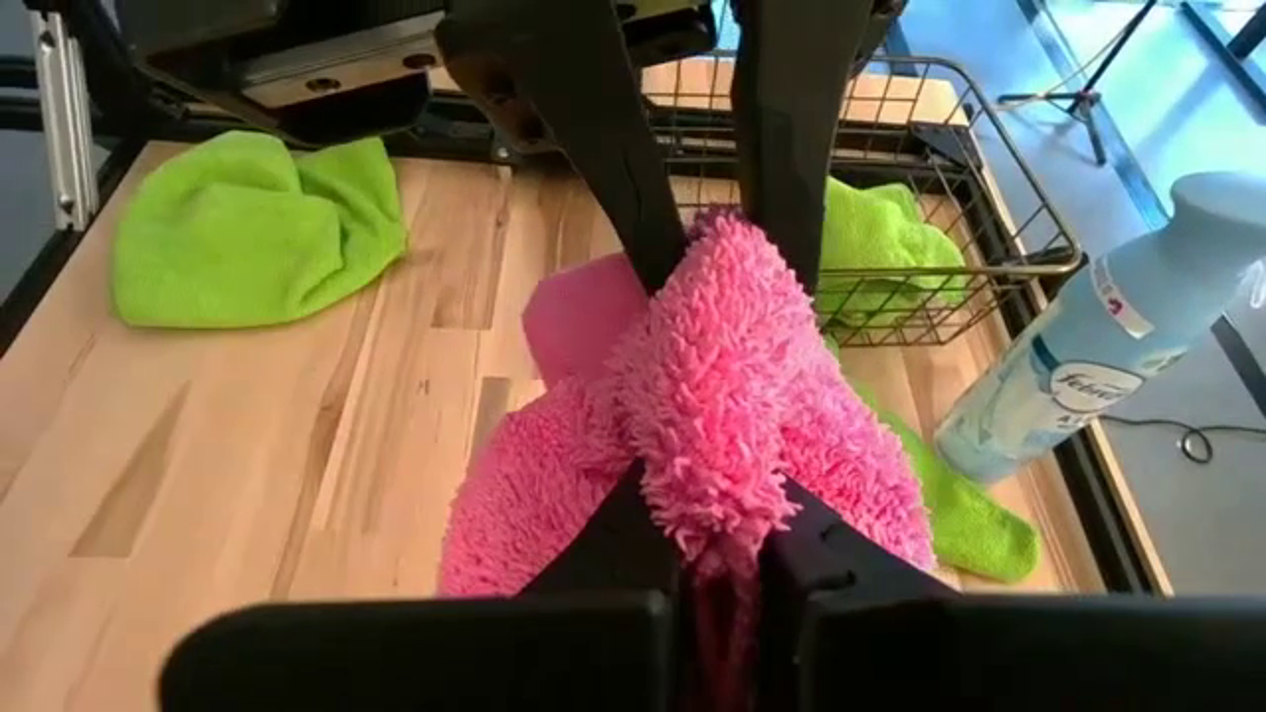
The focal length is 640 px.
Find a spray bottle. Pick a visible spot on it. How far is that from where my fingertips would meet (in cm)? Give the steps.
Where the fingertips would meet: pixel (708, 465), depth ≈ 10.9 cm
Spray bottle: pixel (1092, 325), depth ≈ 30.8 cm
Ahead = object depth - fingertip depth = 30.8 - 10.9 = 19.9 cm
Right of the fingertips ≈ 20.6 cm
Down from the fingertips ≈ -3.3 cm
Total distance = √(ahead² + right² + down²) = √(19.9² + 20.6² + (-3.3)²) = 28.8 cm
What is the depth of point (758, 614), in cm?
7.2
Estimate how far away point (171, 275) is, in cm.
43.6
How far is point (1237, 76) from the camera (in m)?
2.462
